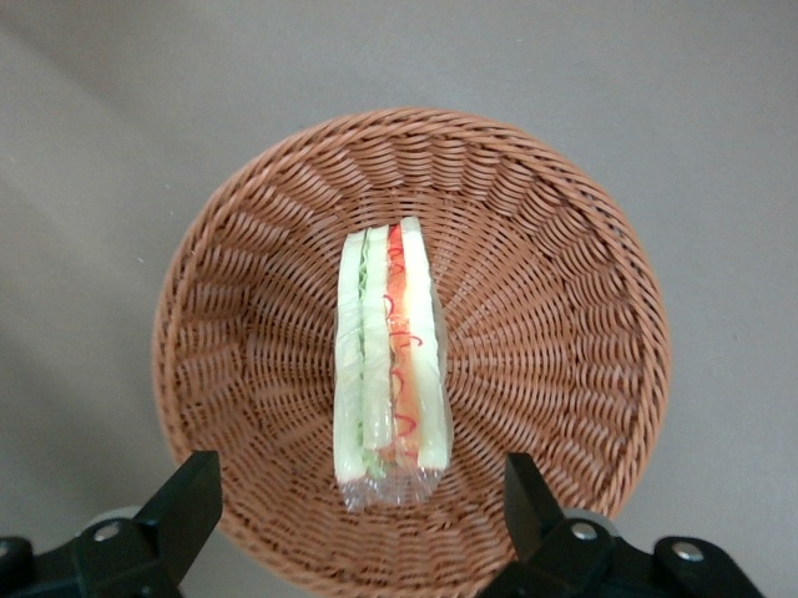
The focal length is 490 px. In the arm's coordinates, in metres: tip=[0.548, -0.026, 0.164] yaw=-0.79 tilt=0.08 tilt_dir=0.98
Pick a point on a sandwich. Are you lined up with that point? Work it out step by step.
Sandwich: pixel (388, 361)
Going straight down, the gripper lands at: (374, 419)
Error right in the image ≈ 0.006 m
Error up in the image ≈ 0.021 m
Image right, in the arm's axes = (cos(yaw), sin(yaw)) = (cos(-0.79), sin(-0.79)) = (0.704, -0.710)
Image up, in the arm's axes = (-sin(yaw), cos(yaw)) = (0.710, 0.704)
Move = error right × image right + error up × image up = 0.006 × (0.704, -0.710) + 0.021 × (0.710, 0.704) = (0.019, 0.011) m
Goal = tip + move = (0.548, -0.026) + (0.019, 0.011) = (0.567, -0.015) m
Length of the move = √(0.019² + 0.011²) = 0.022 m
Lined up (within 0.02 m)? 0.022 ≥ 0.02, so no
